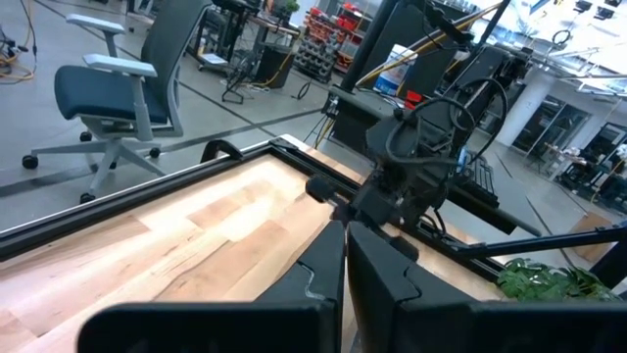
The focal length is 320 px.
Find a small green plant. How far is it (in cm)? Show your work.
Position in the image: (532, 280)
Edges: (498, 279), (598, 279)
Apparent size = 598 − 498 = 100 px
Real size ≈ 16.8 cm
Depth = focal length × real size / apparent size = 320 × 16.8 / 100 = 53.8 cm
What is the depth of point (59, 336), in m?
0.278
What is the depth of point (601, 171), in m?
4.748
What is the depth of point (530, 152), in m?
5.062
